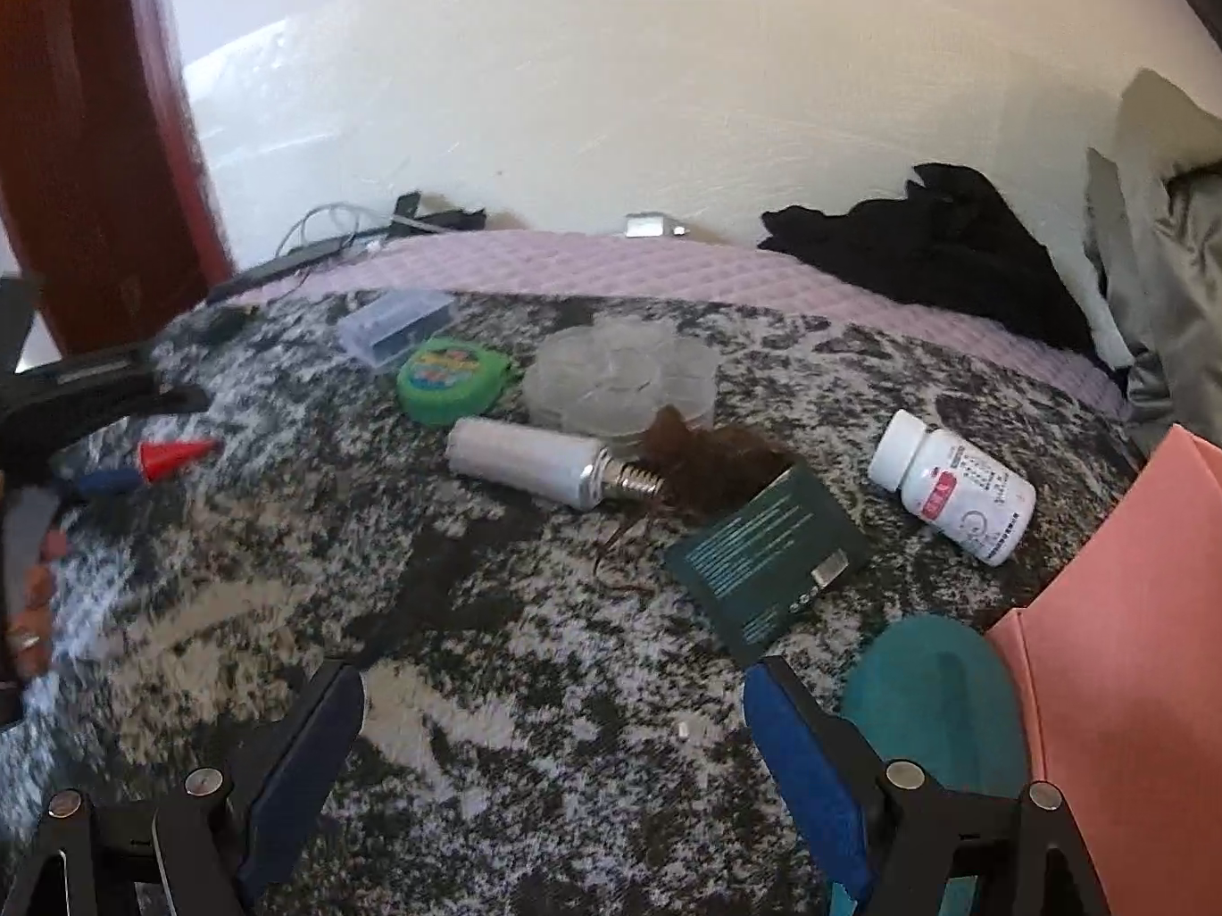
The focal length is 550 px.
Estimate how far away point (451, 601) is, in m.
0.216
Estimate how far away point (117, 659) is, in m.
0.199
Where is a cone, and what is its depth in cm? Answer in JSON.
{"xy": [171, 458], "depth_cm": 27.4}
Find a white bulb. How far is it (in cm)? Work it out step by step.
Location: (540, 464)
Edges: (447, 449), (663, 487)
Apparent size = sqrt((663 - 447)**2 + (487 - 449)**2) = 219 px
Physical size ~ 10.2 cm
Distance from the camera = focal length * physical size / apparent size = 550 * 10.2 / 219 = 25.6 cm
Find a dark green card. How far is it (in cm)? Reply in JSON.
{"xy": [772, 561], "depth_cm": 20.5}
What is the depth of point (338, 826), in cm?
15.5
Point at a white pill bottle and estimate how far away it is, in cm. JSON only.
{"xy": [955, 485], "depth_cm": 19.8}
